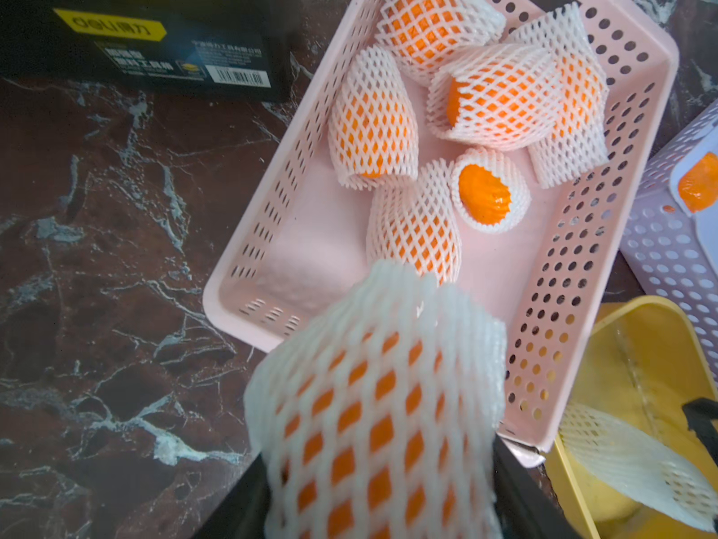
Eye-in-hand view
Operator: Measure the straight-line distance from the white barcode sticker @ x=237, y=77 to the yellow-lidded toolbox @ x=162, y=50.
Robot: 1.8 inches
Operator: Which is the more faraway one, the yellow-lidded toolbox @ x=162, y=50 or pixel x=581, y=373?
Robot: pixel x=581, y=373
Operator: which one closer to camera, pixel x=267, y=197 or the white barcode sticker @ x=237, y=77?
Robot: pixel x=267, y=197
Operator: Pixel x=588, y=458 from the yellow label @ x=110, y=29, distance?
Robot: 18.5 inches
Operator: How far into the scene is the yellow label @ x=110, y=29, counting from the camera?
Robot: 7.6 inches
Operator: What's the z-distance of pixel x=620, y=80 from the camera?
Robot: 10.5 inches
